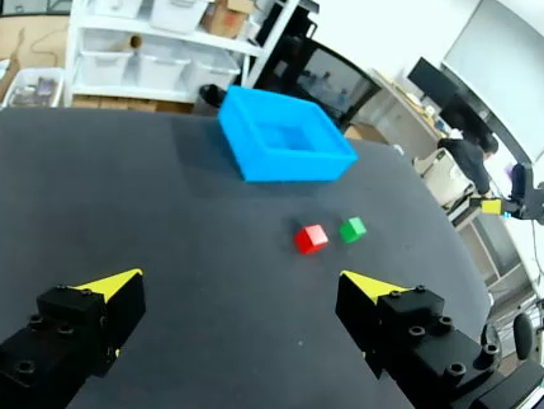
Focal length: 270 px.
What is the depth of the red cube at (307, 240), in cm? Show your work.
True size ~ 4.3 cm
Endpoints: (296, 246), (324, 232)
Size in the image = sqrt((324 - 296)**2 + (246 - 232)**2) = 31 px
Distance = focal length * true size / size in the image = 270 * 4.3 / 31 = 37.5 cm
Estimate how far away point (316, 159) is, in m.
0.426
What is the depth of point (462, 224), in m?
1.915
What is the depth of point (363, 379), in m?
0.248
